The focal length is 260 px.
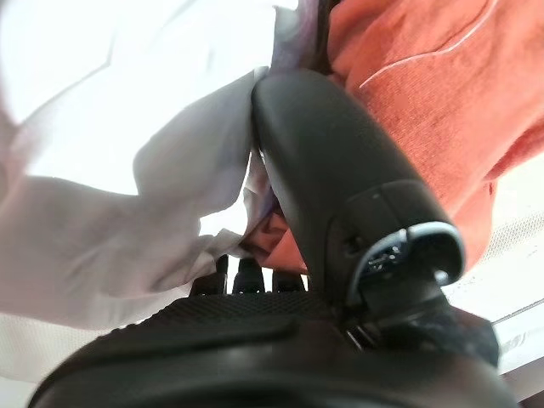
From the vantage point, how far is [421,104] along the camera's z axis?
11.0cm

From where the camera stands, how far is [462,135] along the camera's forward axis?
0.112 m

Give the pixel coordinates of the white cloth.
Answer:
[110,127]

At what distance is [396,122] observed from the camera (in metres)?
0.111

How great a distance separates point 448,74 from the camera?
0.358 feet

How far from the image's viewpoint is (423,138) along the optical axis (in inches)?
4.43

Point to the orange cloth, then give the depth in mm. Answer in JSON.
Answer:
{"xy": [417, 93], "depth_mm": 109}
